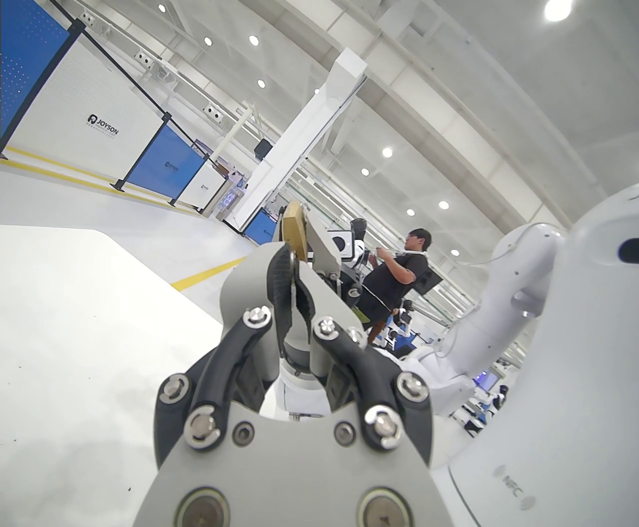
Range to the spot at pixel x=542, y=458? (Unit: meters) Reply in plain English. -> Looks like 0.17 m.
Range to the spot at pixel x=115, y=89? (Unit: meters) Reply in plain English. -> Looks like 2.07 m.
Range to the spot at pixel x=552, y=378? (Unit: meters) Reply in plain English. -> Looks like 0.21 m.
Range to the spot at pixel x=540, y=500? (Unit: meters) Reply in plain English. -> Looks like 0.15 m.
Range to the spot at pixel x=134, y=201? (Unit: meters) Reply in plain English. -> Looks like 2.92 m.
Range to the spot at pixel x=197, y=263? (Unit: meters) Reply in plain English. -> Looks like 2.87 m.
